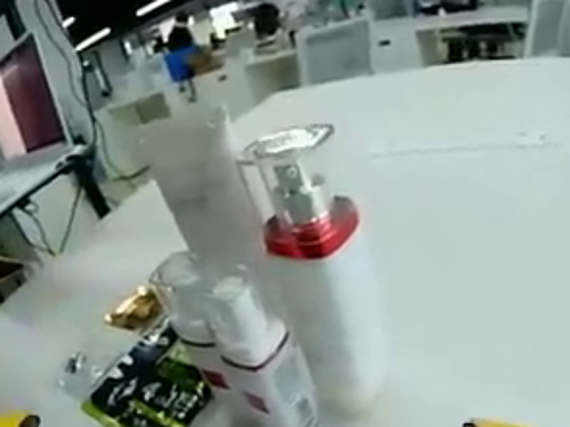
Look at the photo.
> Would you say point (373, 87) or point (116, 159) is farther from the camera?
Point (116, 159)
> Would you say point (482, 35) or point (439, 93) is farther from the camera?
Point (482, 35)
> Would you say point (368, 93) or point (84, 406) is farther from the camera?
Point (368, 93)
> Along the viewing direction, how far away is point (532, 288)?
Approx. 26.9 centimeters
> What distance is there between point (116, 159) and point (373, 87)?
Approx. 298.6 centimeters
